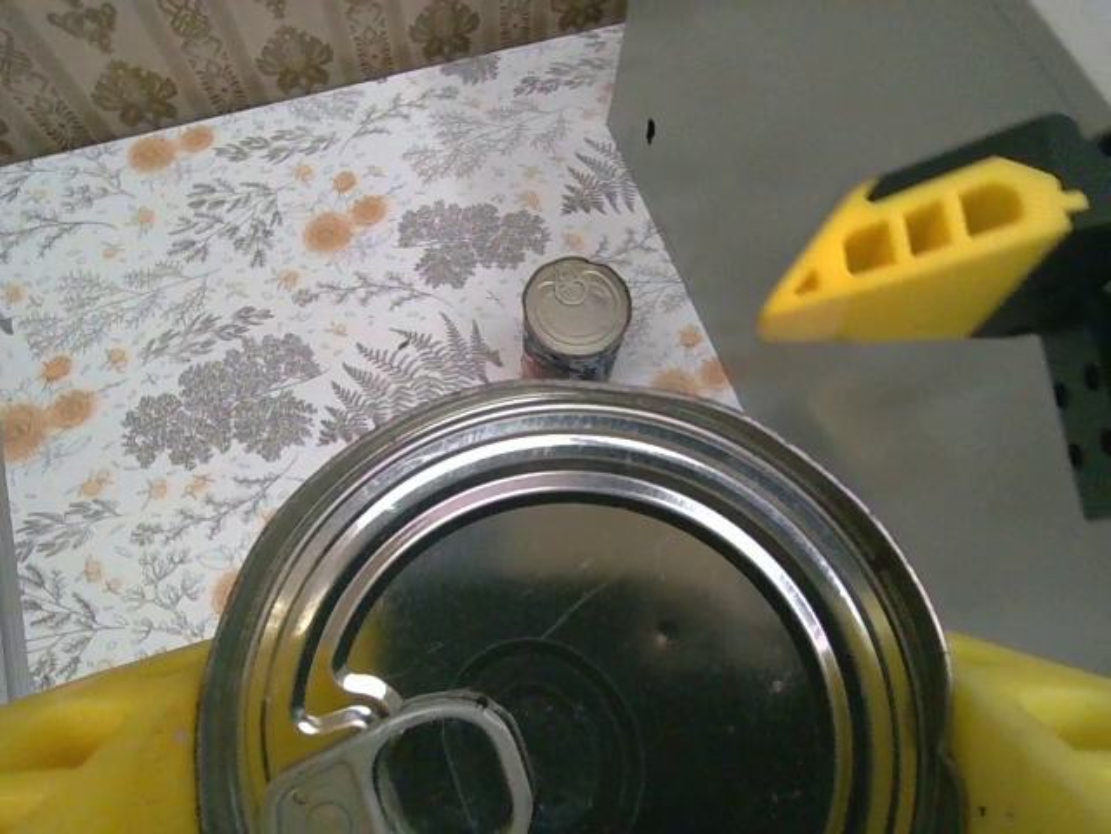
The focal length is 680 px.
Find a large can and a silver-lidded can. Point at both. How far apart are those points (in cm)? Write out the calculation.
Large can: at (646, 591), depth ≈ 7.3 cm
Silver-lidded can: at (577, 303), depth ≈ 45.7 cm
Offset in the image plane ≈ 9.6 cm
Depth offset = 45.7 − 7.3 = 38.4 cm
Distance = √(offset in the image plane² + depth offset²) = √(9.6² + 38.4²) = 39.6 cm
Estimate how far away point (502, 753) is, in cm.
6.9
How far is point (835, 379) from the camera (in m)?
0.426
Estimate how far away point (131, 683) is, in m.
0.078
